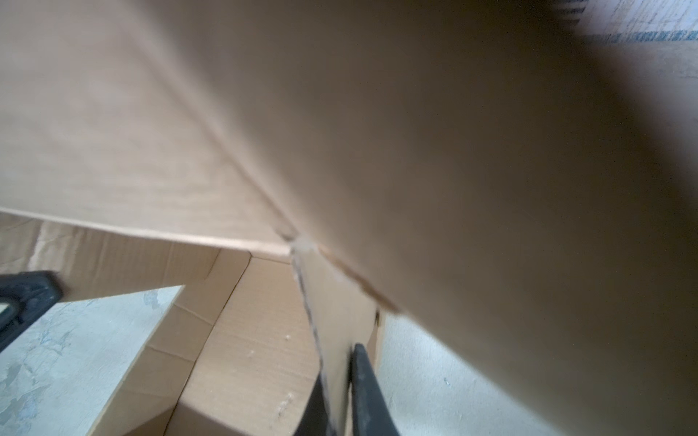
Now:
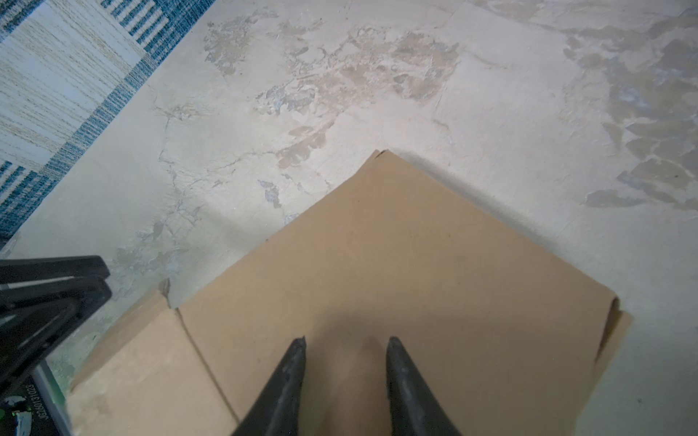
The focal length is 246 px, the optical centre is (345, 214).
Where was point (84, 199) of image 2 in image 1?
out of view
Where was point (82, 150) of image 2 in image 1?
out of view
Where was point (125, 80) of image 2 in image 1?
out of view
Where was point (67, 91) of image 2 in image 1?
out of view
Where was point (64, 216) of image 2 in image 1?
out of view
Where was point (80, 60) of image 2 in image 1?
out of view
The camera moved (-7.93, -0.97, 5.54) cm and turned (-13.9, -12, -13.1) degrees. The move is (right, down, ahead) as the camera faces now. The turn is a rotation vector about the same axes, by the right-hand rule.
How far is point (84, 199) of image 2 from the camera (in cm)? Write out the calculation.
Same point in image 1: out of view, so can't triangulate
Estimated depth ≈ 32.4 cm
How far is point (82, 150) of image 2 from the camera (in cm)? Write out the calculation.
Same point in image 1: out of view, so can't triangulate
Estimated depth ≈ 42.0 cm
